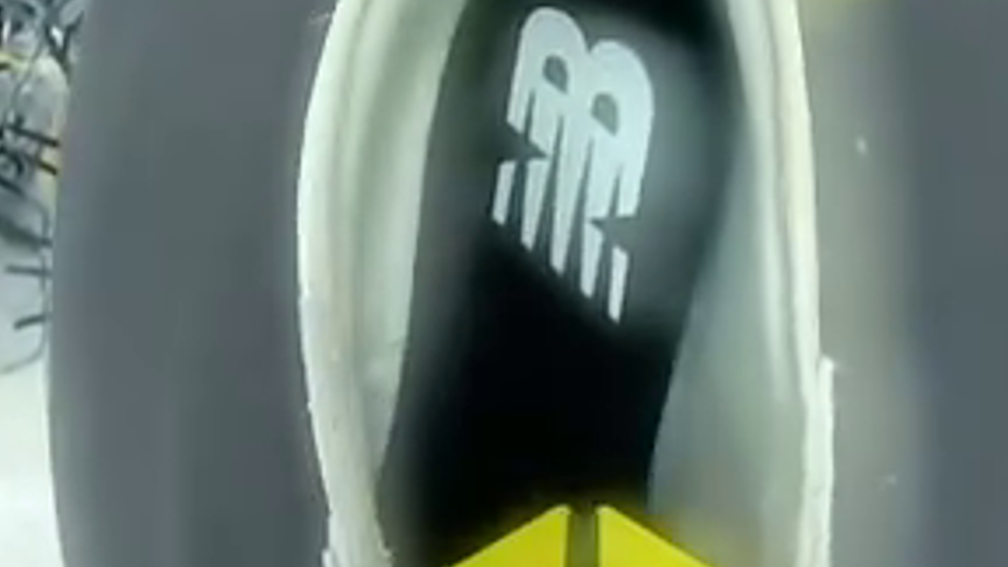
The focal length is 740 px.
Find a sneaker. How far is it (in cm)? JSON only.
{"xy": [558, 201], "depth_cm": 14.5}
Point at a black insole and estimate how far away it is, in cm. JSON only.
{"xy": [582, 131], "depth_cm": 14.4}
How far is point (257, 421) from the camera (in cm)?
19.2
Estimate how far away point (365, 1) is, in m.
0.096
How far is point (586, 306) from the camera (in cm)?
14.5
